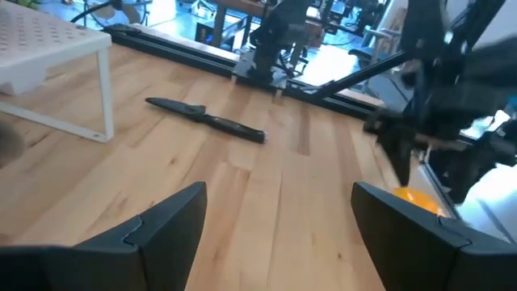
- How far into the scene is the slim black knife @ (192, 111), counting from the camera, in inches? Return JSON.
- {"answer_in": 16.9}
- How far sideways must you move the gripper to be aligned with the slim black knife @ (192, 111), in inches? Return JSON. Count right as positive.
- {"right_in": -4.8}
